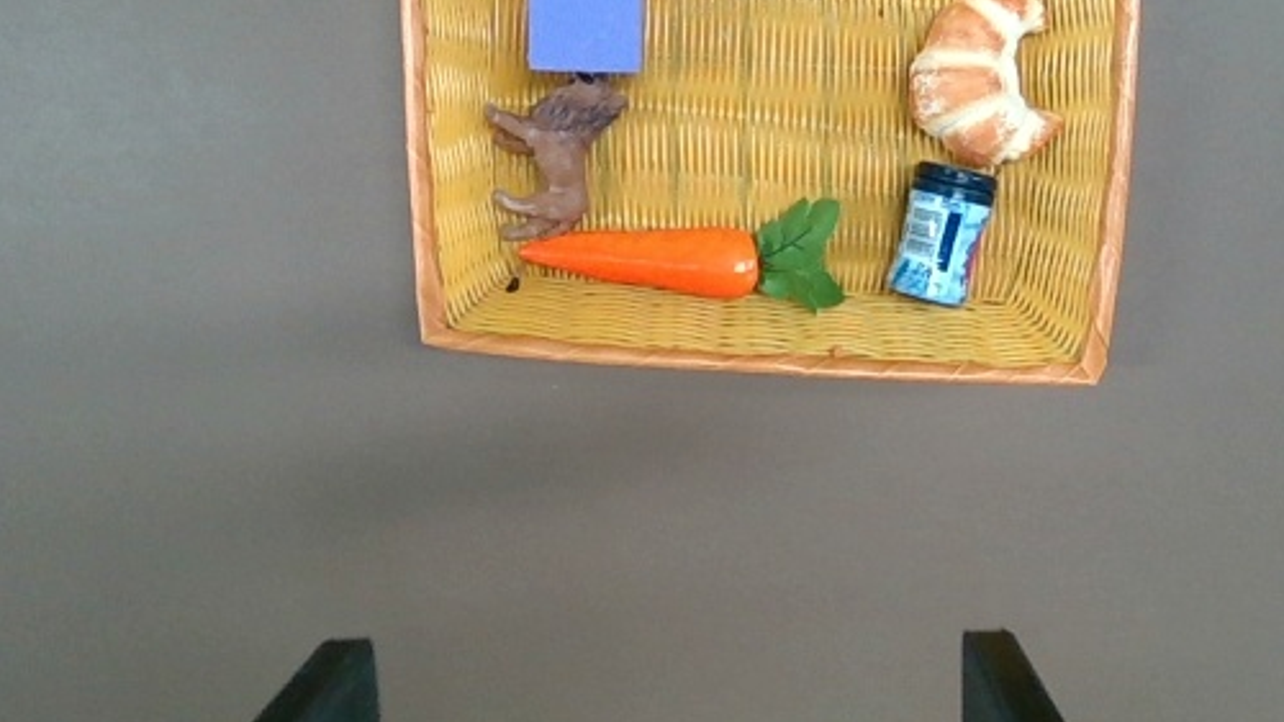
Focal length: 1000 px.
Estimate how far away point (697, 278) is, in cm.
58.4
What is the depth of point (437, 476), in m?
0.630
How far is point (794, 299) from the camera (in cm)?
59.5
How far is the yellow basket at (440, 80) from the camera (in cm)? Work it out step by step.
Physical span ~ 39.1 cm
Edges: (406, 85), (1132, 125)
Span in pixels = sqrt((1132 - 406)**2 + (125 - 85)**2) = 727 px
Distance = focal length * physical span / span in pixels = 1000 * 39.1 / 727 = 53.8 cm
